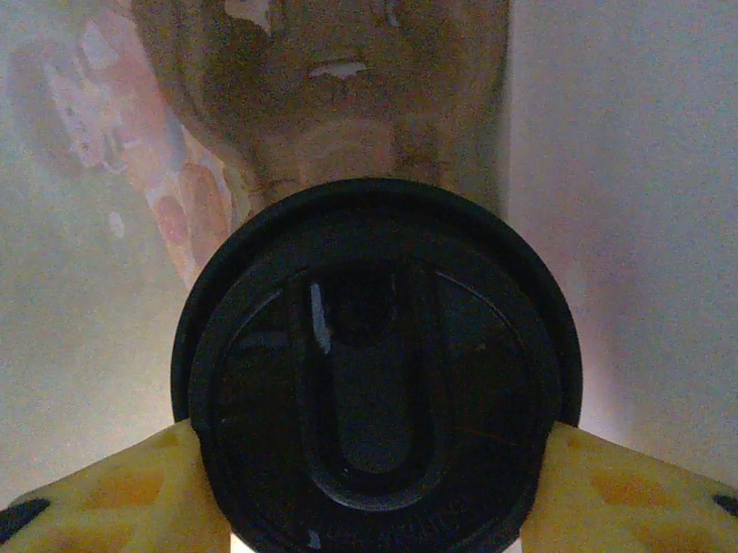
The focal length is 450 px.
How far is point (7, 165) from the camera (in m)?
0.162
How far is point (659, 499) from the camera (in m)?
0.066
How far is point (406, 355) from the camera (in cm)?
8.3
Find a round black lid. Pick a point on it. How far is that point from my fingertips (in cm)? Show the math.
Where the fingertips would meet: pixel (377, 448), depth ≈ 9.3 cm
Round black lid: pixel (377, 363), depth ≈ 8.3 cm
Forward = object depth − fingertip depth = 8.3 − 9.3 = -1.0 cm
Right of the fingertips ≈ 0.0 cm
Down from the fingertips ≈ -1.9 cm
Total distance = √(forward² + right² + down²) = √((-1.0)² + 0.0² + (-1.9)²) = 2.1 cm
